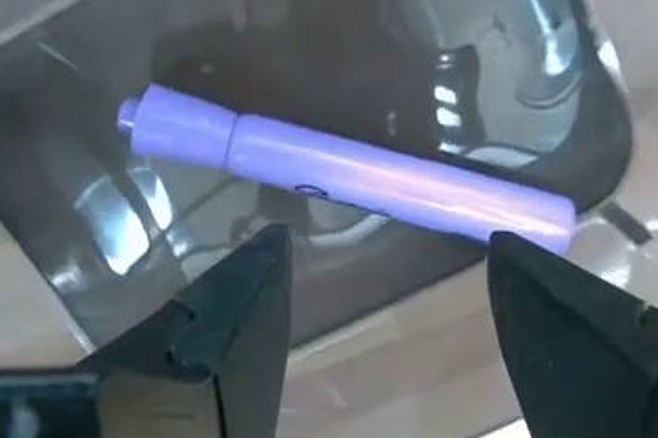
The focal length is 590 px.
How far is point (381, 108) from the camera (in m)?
0.168
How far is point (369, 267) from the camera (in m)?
0.182
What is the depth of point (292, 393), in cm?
19.5
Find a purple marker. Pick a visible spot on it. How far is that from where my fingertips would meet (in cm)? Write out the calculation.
Where the fingertips would meet: at (399, 254), depth ≈ 11.0 cm
Purple marker: at (349, 165), depth ≈ 15.6 cm
Ahead = object depth - fingertip depth = 15.6 - 11.0 = 4.6 cm
Right of the fingertips ≈ -0.9 cm
Down from the fingertips ≈ -1.5 cm
Distance = √(ahead² + right² + down²) = √(4.6² + (-0.9)² + (-1.5)²) = 4.9 cm
